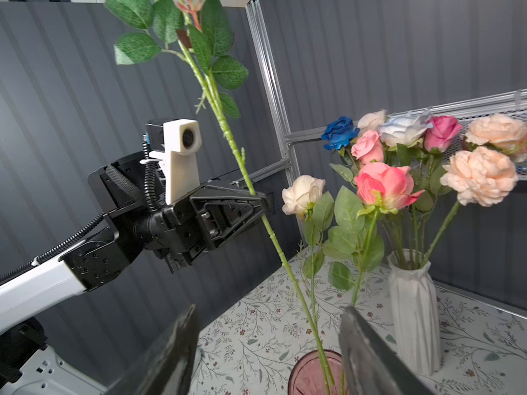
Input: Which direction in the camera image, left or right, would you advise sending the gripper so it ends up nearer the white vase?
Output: Right.
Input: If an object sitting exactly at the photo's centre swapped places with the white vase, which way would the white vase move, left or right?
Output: Left.
